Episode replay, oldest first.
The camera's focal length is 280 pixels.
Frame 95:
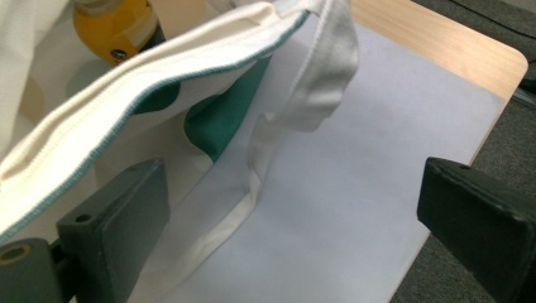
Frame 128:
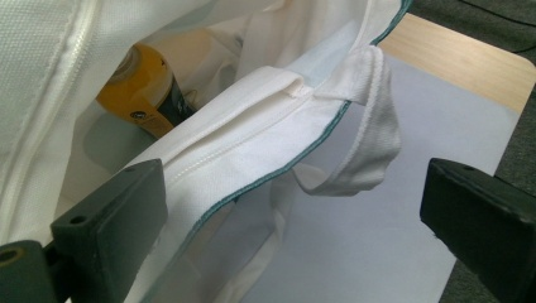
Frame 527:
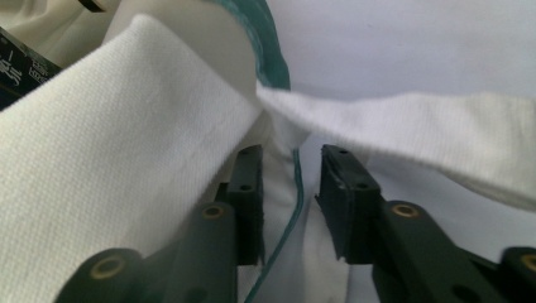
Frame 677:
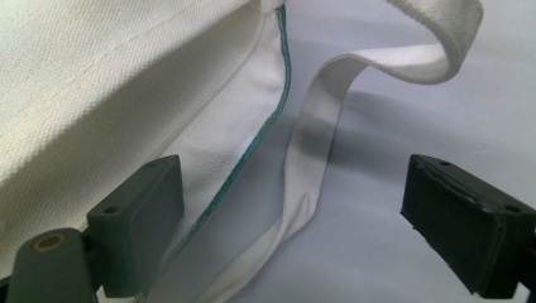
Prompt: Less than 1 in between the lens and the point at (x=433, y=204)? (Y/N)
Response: N

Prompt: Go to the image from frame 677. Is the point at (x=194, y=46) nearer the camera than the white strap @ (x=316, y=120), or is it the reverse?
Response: the point at (x=194, y=46)

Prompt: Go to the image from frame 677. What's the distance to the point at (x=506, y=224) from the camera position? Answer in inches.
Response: 2.4 in

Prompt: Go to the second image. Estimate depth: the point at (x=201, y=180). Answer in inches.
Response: 4.1 in

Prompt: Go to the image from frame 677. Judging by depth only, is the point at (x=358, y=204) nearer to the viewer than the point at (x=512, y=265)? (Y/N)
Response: N

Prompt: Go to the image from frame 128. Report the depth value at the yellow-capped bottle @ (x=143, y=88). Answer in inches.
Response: 7.8 in

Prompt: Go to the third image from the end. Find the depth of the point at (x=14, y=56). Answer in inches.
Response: 3.9 in

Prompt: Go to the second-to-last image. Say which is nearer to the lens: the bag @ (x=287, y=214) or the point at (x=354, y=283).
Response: the point at (x=354, y=283)

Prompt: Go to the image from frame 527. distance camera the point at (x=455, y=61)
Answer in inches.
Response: 6.2 in

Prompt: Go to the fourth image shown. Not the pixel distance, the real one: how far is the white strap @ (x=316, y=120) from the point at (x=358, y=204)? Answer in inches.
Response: 2.2 in

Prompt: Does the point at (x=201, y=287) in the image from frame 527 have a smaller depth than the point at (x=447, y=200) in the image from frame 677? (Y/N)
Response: Y

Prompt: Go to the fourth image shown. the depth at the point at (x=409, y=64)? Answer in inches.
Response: 4.4 in

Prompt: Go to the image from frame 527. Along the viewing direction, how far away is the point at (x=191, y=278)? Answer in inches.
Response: 2.0 in

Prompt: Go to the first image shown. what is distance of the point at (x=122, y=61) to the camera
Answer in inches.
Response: 8.4 in

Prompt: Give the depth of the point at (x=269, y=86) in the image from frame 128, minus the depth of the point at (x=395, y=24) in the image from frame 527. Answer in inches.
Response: -2.2 in

